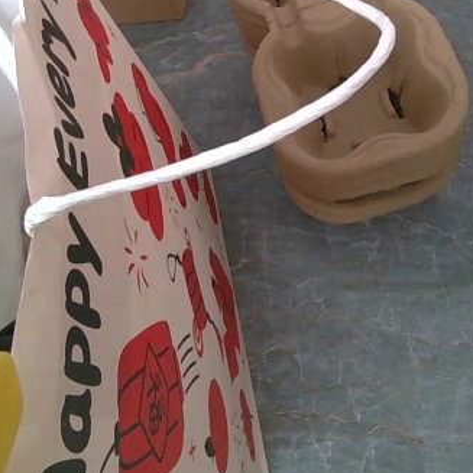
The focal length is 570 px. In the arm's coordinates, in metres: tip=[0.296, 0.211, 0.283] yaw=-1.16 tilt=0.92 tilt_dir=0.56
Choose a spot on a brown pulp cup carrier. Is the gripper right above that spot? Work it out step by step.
Brown pulp cup carrier: at (384, 151)
Going straight down, the gripper lands at: (345, 419)
Error right in the image ≈ 0.034 m
Error up in the image ≈ 0.117 m
Image right, in the arm's axes = (cos(yaw), sin(yaw)) = (cos(-1.16), sin(-1.16)) = (0.399, -0.917)
Image up, in the arm's axes = (-sin(yaw), cos(yaw)) = (0.917, 0.399)
Move = error right × image right + error up × image up = 0.034 × (0.399, -0.917) + 0.117 × (0.917, 0.399) = (0.121, 0.016) m
New position = tip + move = (0.296, 0.211) + (0.121, 0.016) = (0.417, 0.227) m
Distance to move = √(0.121² + 0.016²) = 0.122 m
Lined up (within 0.02 m)? 0.122 ≥ 0.02, so no
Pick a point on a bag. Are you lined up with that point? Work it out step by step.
Bag: at (142, 423)
Going straight down, the gripper lands at: (345, 419)
Error right in the image ≈ -0.045 m
Error up in the image ≈ -0.006 m
Image right, in the arm's axes = (cos(yaw), sin(yaw)) = (cos(-1.16), sin(-1.16)) = (0.399, -0.917)
Image up, in the arm's axes = (-sin(yaw), cos(yaw)) = (0.917, 0.399)
Move = error right × image right + error up × image up = -0.045 × (0.399, -0.917) + (-0.006) × (0.917, 0.399) = (-0.023, 0.039) m
New position = tip + move = (0.296, 0.211) + (-0.023, 0.039) = (0.273, 0.250) m
Distance to move = √((-0.023)² + 0.039²) = 0.045 m
Lined up (within 0.02 m)? 0.045 ≥ 0.02, so no
